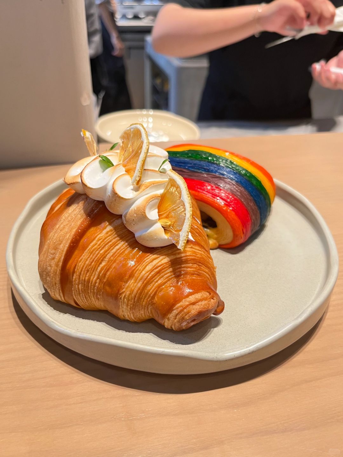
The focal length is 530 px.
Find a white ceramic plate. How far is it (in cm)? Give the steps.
Position in the image: (246, 288)
Edges: (24, 311), (333, 283)
Size in pixels = sqrt((333 - 24)^2 + (311 - 283)^2) = 310 px
Physical size: about 21.4 cm
Distance = focal length * physical size / size in pixels = 530 * 21.4 / 310 = 36.6 cm
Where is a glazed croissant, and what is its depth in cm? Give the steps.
Position in the image: (124, 267)
Edges: (41, 235), (223, 305)
Size in pixels = sqrt((223 - 41)^2 + (305 - 235)^2) = 195 px
Physical size: about 12.9 cm
Distance = focal length * physical size / size in pixels = 530 * 12.9 / 195 = 35.1 cm
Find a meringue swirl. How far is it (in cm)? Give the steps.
Position in the image: (126, 192)
Edges: (81, 159), (172, 241)
Size in pixels = sqrt((172 - 81)^2 + (241 - 159)^2) = 122 px
Physical size: about 8.1 cm
Distance = focal length * physical size / size in pixels = 530 * 8.1 / 122 = 35.2 cm
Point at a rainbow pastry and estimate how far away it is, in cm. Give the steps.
Position in the image: (225, 191)
Edges: (186, 144), (256, 229)
Size in pixels = sqrt((256 - 186)^2 + (229 - 144)^2) = 110 px
Physical size: about 9.0 cm
Distance = focal length * physical size / size in pixels = 530 * 9.0 / 110 = 43.4 cm
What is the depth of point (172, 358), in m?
0.322
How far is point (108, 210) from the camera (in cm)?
36.3
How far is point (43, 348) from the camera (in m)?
0.352
